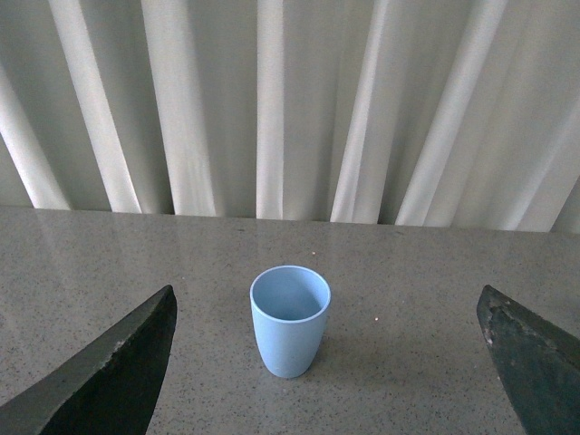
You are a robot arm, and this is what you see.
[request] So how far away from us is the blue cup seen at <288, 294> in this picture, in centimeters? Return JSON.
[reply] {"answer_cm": 39.4}
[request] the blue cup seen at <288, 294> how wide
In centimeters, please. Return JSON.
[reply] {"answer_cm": 6.8}
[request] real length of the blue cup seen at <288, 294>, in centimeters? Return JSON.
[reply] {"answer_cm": 11.6}
